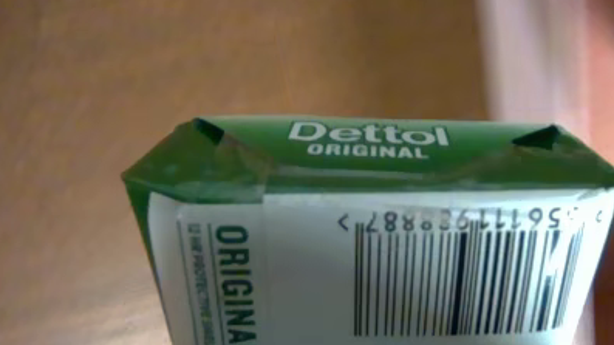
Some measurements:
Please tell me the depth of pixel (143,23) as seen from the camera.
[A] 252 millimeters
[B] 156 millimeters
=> A
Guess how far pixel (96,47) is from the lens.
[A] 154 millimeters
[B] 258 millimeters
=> B
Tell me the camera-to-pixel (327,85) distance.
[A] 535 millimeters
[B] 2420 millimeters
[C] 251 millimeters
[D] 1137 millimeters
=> C
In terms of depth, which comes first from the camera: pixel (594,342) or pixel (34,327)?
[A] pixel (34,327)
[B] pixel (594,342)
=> B
